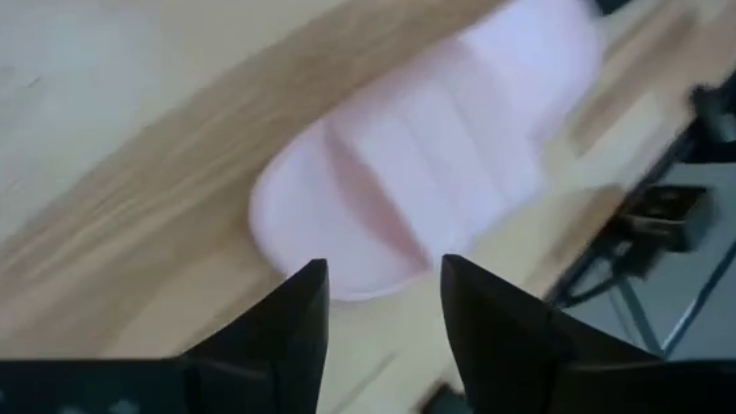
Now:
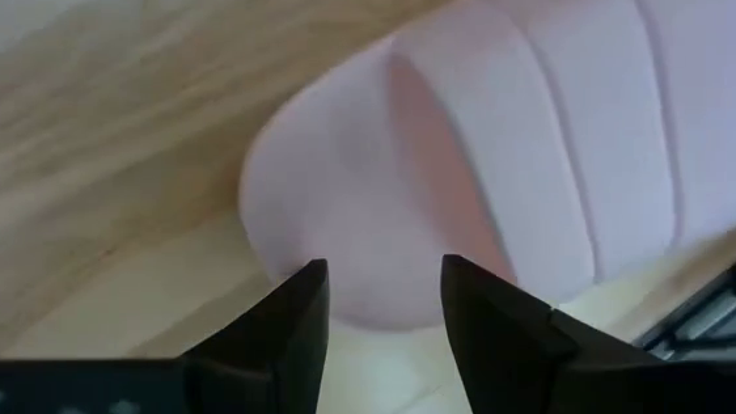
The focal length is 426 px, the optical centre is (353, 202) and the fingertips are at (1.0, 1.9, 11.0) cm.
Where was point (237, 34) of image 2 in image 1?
[237, 128]
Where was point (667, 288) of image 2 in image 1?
[551, 260]
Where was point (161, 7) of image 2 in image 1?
[194, 118]
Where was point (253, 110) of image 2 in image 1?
[249, 172]
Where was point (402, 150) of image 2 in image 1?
[344, 184]
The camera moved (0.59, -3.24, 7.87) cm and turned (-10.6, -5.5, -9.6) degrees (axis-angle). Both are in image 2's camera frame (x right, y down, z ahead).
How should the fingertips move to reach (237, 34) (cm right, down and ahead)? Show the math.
Match in image 1: (237, 128)
Lens distortion: small
Without the rotation = (237, 128) rotated by (10.6, 5.5, 9.6) degrees = (296, 30)
Shift in x = 296 − 237 = 59 px
Pixels from centre = 296 − 353 = -57 px
Depth = (focal length × move right − pixels from centre × move ahead) / shift = (426 × 0.59 − (-57) × 7.87) / 59 = (251.34 − (-448.59)) / 59 = 699.93 / 59 = 11.9 cm
Right of the camera = (x − centre x) × depth / focal length = (237 − 353) × 11.9 / 426 = -3.2 cm
Down from the camera = (y − centre y) × depth / focal length = (34 − 202) × 11.9 / 426 = -4.7 cm
From the fingertips = (right, down, depth) − fingertips = (-3.2, -4.7, 11.9) − (1.0, 1.9, 11.0) = (-4.2, -6.6, 0.9) cm
Between the fingers? no
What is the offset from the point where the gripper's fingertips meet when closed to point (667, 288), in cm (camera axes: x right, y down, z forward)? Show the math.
Match in image 1: (551, 260)
Lens distortion: small
Without the rotation = (551, 260) rotated by (10.6, 5.5, 9.6) degrees = (593, 219)
Shift in x = 593 − 667 = -74 px
Pixels from centre = 593 − 353 = 240 px
Depth = (focal length × move right − pixels from centre × move ahead) / shift = (426 × 0.59 − 240 × 7.87) / (-74) = (251.34 − 1888.8) / (-74) = -1637.46 / (-74) = 22.1 cm
Right of the camera ≈ 16.5 cm
Down from the camera ≈ 4.6 cm
From the fingertips = (right, down, depth) − fingertips = (16.5, 4.6, 22.1) − (1.0, 1.9, 11.0) = (15.5, 2.7, 11.1) cm
Between the fingers? no
